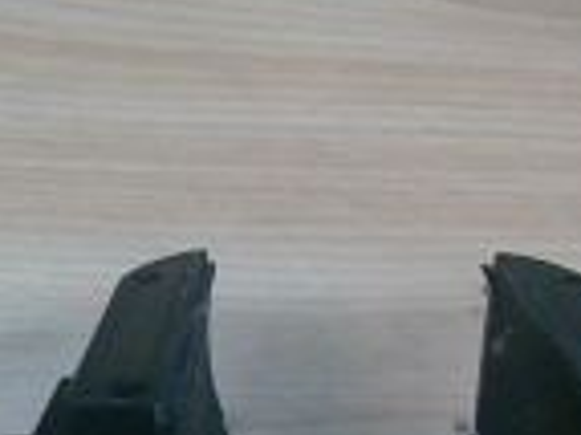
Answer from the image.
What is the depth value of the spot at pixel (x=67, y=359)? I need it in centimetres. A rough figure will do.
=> 13 cm
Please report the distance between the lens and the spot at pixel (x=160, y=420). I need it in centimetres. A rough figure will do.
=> 7 cm
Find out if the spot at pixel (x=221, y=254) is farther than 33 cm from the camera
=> no
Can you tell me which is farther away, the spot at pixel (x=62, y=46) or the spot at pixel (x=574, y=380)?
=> the spot at pixel (x=62, y=46)
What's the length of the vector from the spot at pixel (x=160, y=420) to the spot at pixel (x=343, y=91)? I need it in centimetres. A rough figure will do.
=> 11 cm
